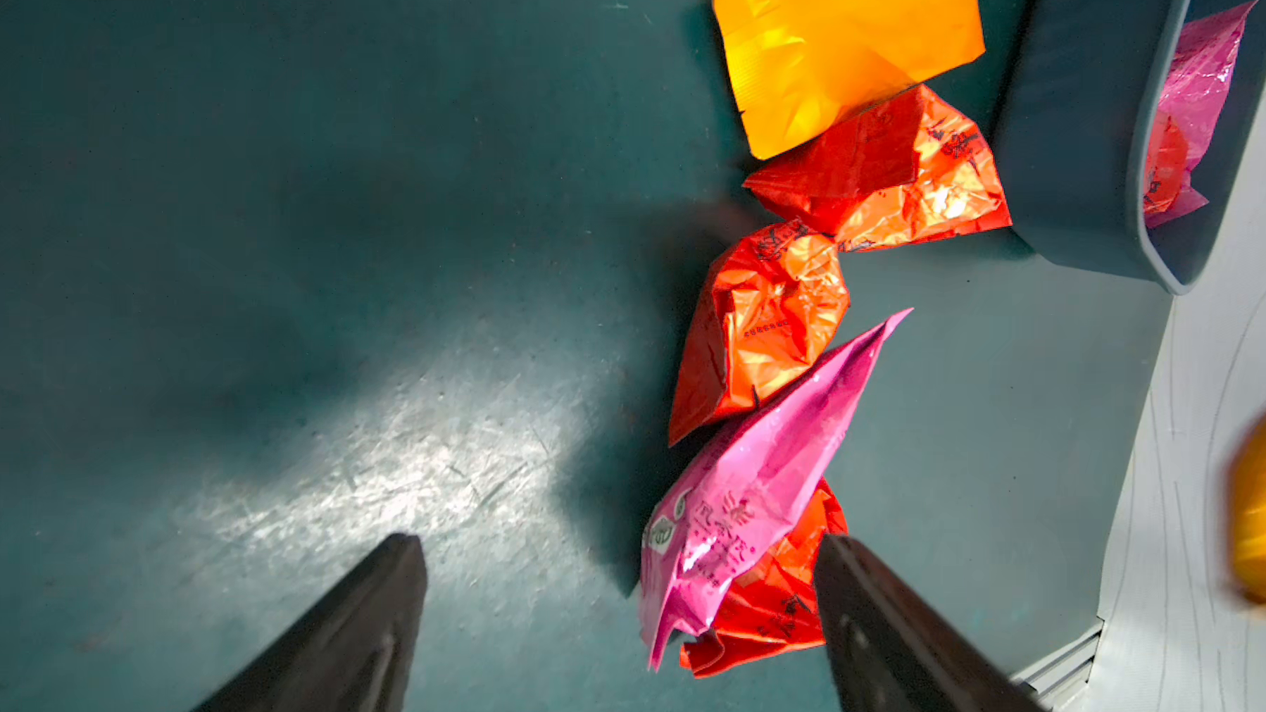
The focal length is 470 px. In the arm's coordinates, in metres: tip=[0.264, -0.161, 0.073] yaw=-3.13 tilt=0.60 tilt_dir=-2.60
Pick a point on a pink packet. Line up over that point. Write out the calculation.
Pink packet: pixel (743, 491)
Spot straight below the gripper: (520, 436)
Error right in the image: about 0.061 m
Error up in the image: about -0.017 m
Image right, in the arm's axes = (cos(yaw), sin(yaw)) = (cos(-3.13), sin(-3.13)) = (-1.000, -0.012)
Image up, in the arm's axes = (-sin(yaw), cos(yaw)) = (0.012, -1.000)
Move = error right * image right + error up * image up = 0.061 * (-1.000, -0.012) + (-0.017) * (0.012, -1.000) = (-0.061, 0.016) m
New position = tip + move = (0.264, -0.161) + (-0.061, 0.016) = (0.203, -0.145) m
Length of the move = sqrt((-0.061)^2 + 0.016^2) = 0.063 m
Lined up before the move (within 0.02 m)? 0.063 >= 0.02, so no
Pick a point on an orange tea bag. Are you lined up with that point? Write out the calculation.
Orange tea bag: pixel (856, 18)
Spot straight below the gripper: (520, 436)
Error right in the image: about 0.119 m
Error up in the image: about 0.128 m
Image right, in the arm's axes = (cos(yaw), sin(yaw)) = (cos(-3.13), sin(-3.13)) = (-1.000, -0.012)
Image up, in the arm's axes = (-sin(yaw), cos(yaw)) = (0.012, -1.000)
Move = error right * image right + error up * image up = 0.119 * (-1.000, -0.012) + 0.128 * (0.012, -1.000) = (-0.117, -0.129) m
New position = tip + move = (0.264, -0.161) + (-0.117, -0.129) = (0.147, -0.290) m
Length of the move = sqrt((-0.117)^2 + (-0.129)^2) = 0.174 m
Lined up (within 0.02 m)? 0.174 >= 0.02, so no
